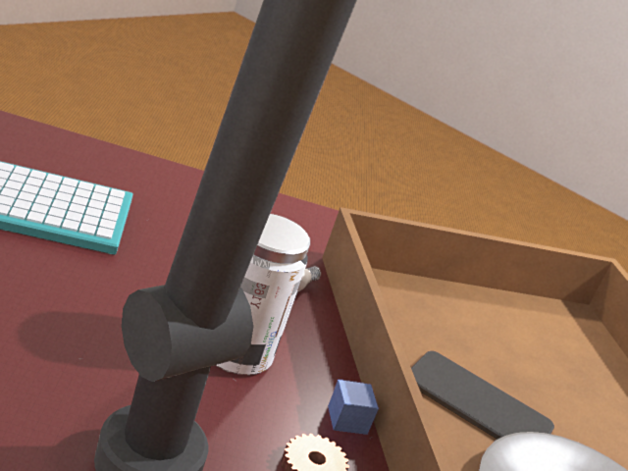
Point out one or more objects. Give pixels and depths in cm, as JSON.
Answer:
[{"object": "phone", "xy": [476, 398], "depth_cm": 92.5}]

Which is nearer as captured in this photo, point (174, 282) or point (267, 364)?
point (174, 282)

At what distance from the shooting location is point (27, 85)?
133.75 inches

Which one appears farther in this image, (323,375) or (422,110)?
(422,110)

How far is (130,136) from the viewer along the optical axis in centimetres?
328.1

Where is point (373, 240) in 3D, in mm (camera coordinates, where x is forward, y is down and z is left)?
(1096, 7, -74)

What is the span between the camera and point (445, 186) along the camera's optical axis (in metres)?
3.774

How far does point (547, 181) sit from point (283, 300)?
11.796 feet

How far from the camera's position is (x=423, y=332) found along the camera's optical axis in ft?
3.358

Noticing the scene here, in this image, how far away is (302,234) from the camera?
83.0 cm

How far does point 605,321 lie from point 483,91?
130.26 inches

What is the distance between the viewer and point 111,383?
79.7 centimetres

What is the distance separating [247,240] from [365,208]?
2.777 m

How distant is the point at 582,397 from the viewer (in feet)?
3.292

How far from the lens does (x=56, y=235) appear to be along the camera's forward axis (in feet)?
3.144

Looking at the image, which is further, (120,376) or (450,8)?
(450,8)

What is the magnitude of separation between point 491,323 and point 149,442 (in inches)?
21.30

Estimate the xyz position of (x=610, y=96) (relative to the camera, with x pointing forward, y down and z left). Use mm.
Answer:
(3992, -633, -1353)
